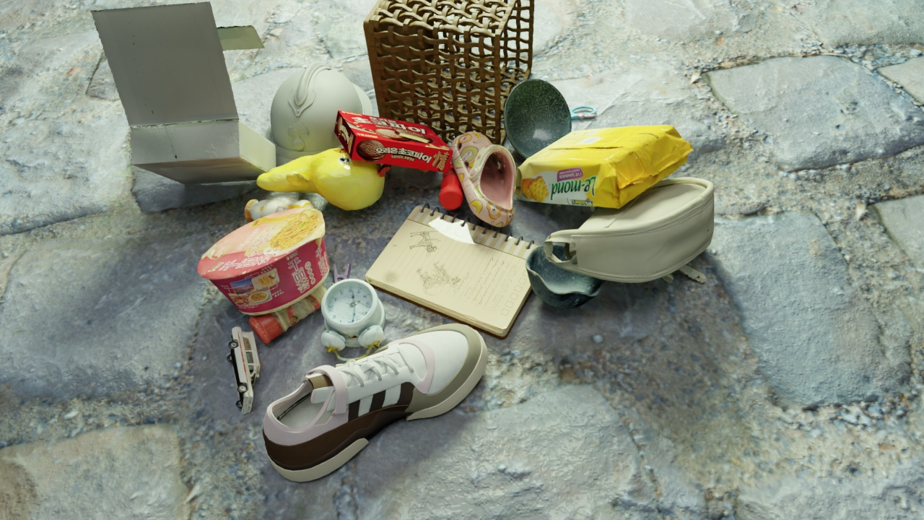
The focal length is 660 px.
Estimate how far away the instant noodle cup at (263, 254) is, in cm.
90.5
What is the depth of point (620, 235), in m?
0.843
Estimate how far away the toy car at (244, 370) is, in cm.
85.3
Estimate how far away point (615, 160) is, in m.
0.933
